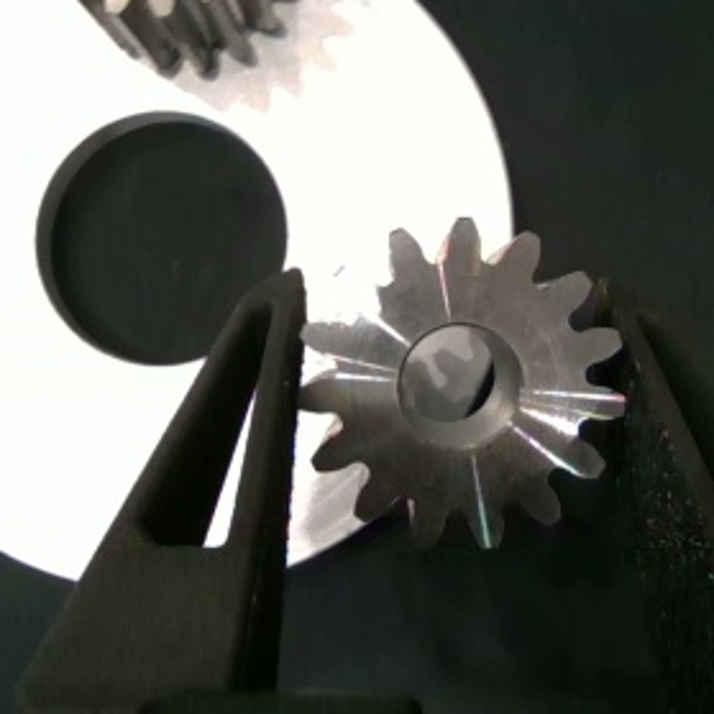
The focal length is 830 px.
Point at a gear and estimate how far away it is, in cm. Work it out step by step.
Location: (467, 459)
Edges: (356, 505), (569, 274)
Apparent size = sqrt((569 - 356)^2 + (505 - 274)^2) = 314 px
Real size ≈ 4.1 cm
Depth = focal length * real size / apparent size = 830 * 4.1 / 314 = 10.8 cm
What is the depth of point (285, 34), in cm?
16.8
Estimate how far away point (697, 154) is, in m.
0.171
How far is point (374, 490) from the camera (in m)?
0.109
